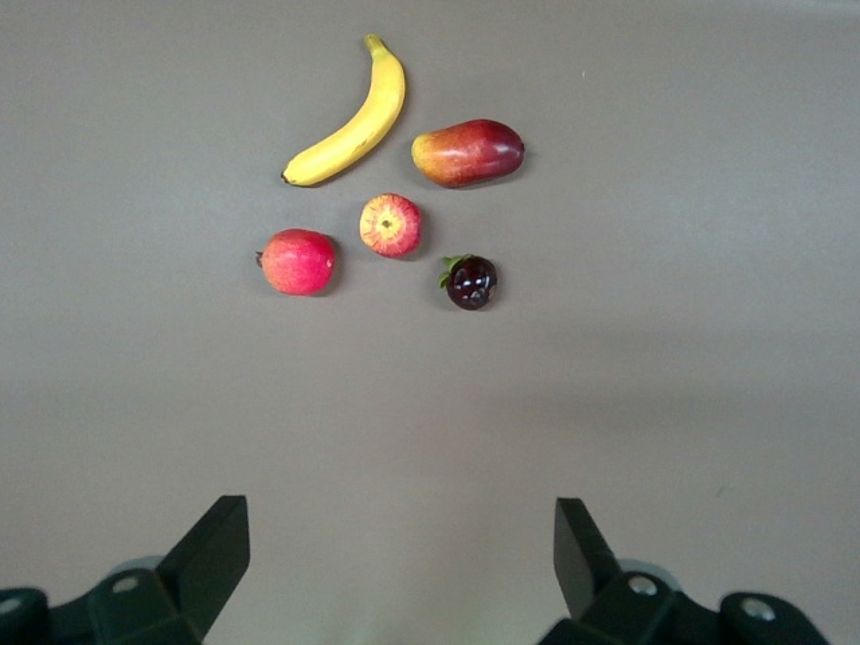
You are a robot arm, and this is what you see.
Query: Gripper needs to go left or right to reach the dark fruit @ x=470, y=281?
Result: Right, that's it.
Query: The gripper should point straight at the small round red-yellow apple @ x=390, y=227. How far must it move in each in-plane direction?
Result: Just 38 mm left and 135 mm up.
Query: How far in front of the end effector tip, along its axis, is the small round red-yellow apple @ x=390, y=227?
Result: That'd be 411 mm.
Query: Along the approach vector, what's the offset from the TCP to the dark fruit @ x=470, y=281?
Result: About 418 mm.
